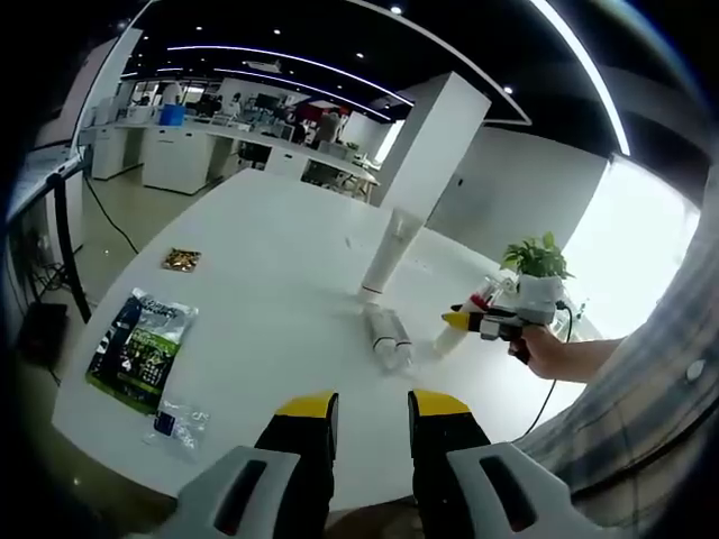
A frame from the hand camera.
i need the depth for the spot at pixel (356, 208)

1.001 meters

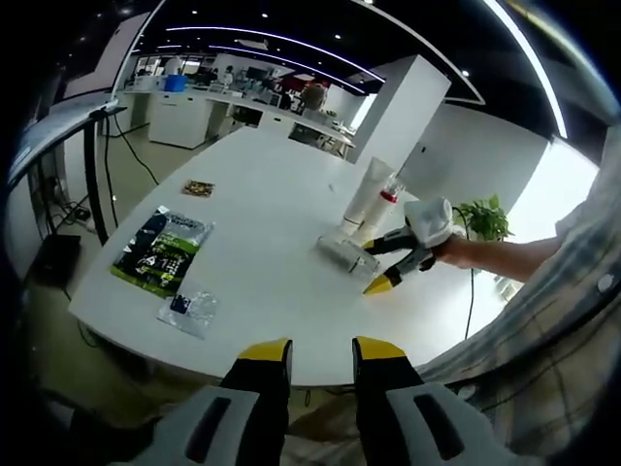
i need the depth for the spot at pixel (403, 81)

1.850 meters

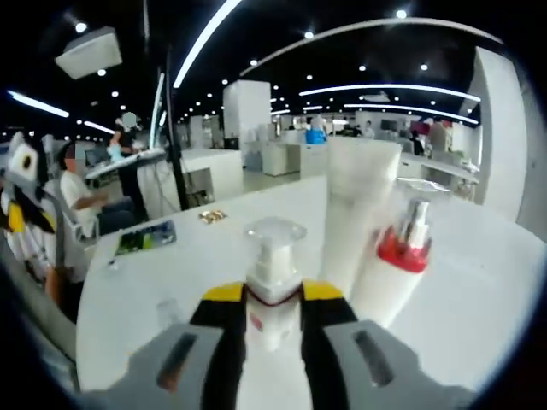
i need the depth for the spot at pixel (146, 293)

0.188 meters

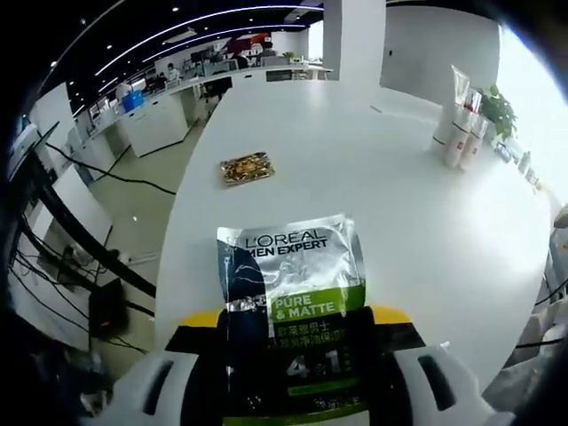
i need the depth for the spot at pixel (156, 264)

0.936 meters

